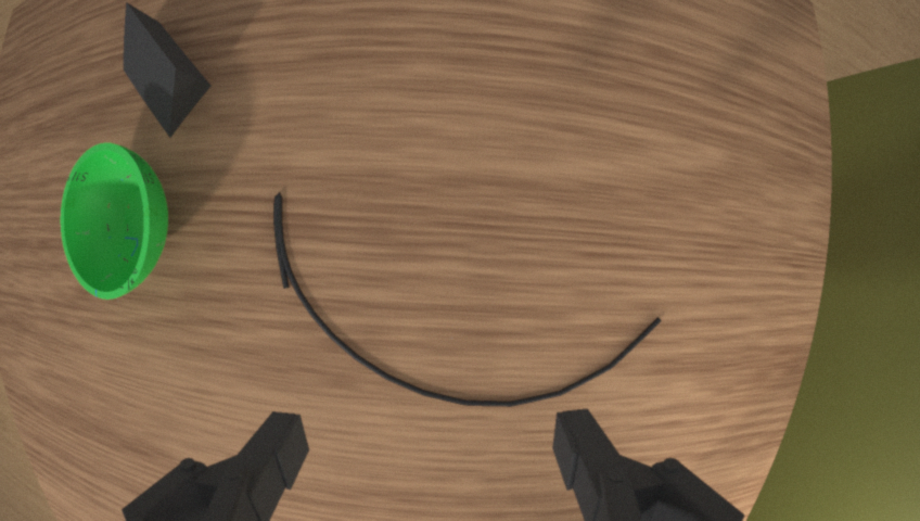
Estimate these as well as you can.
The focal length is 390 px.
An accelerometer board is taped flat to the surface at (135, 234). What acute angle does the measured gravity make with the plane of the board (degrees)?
89
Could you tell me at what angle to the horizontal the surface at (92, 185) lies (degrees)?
67
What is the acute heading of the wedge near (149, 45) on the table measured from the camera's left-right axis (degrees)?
46
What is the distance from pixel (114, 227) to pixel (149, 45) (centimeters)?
12.4
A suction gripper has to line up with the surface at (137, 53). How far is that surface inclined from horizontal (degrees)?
42
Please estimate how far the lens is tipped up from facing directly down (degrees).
8
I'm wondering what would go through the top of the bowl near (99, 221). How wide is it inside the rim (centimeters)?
8.4
